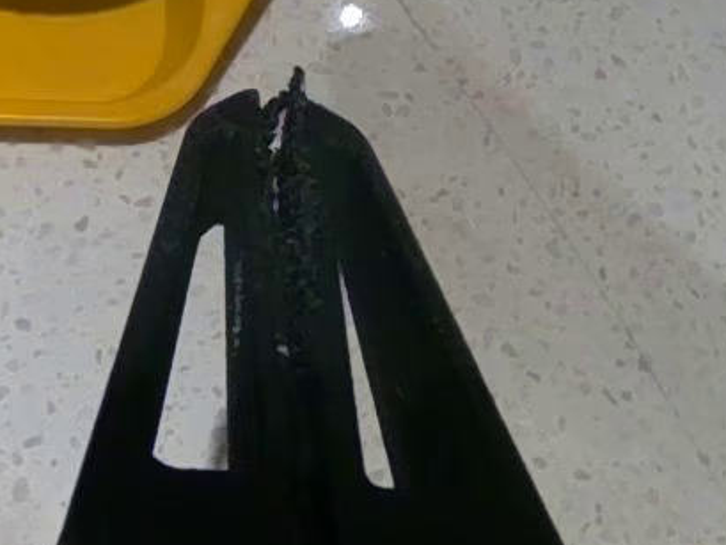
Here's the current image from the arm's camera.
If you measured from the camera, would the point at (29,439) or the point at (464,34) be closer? The point at (29,439).
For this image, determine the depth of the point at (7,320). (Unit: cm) 26.3 cm.
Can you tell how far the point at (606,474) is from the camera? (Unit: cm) 28.3 cm.
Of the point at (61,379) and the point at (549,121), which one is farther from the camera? The point at (549,121).
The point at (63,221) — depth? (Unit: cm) 27.6 cm.
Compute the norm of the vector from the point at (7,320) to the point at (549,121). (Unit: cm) 15.5 cm.
